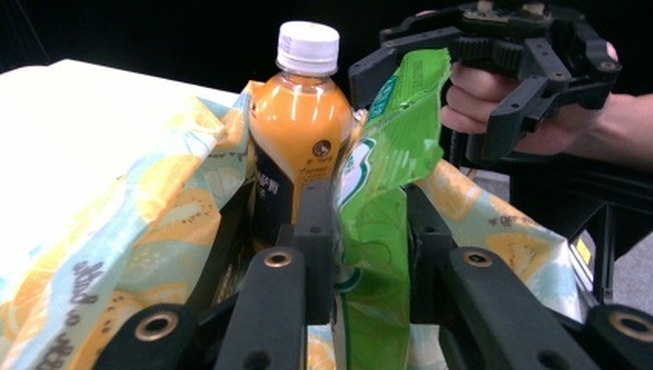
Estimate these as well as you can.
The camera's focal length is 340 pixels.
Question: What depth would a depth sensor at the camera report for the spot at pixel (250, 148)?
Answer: In this image, the depth of the spot at pixel (250, 148) is roughly 19.0 centimeters.

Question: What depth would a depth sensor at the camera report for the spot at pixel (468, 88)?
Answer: In this image, the depth of the spot at pixel (468, 88) is roughly 22.7 centimeters.

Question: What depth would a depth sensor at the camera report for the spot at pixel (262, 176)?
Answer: In this image, the depth of the spot at pixel (262, 176) is roughly 19.9 centimeters.

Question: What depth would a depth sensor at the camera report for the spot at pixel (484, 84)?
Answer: In this image, the depth of the spot at pixel (484, 84) is roughly 21.6 centimeters.

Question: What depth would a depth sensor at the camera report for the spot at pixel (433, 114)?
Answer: In this image, the depth of the spot at pixel (433, 114) is roughly 7.5 centimeters.

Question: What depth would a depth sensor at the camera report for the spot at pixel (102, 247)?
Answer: In this image, the depth of the spot at pixel (102, 247) is roughly 9.1 centimeters.

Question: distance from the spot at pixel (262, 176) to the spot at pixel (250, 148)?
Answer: The distance separating the spot at pixel (262, 176) and the spot at pixel (250, 148) is roughly 1.9 centimeters.

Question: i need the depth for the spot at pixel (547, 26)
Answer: The range from the camera to the spot at pixel (547, 26) is 18.3 centimeters.

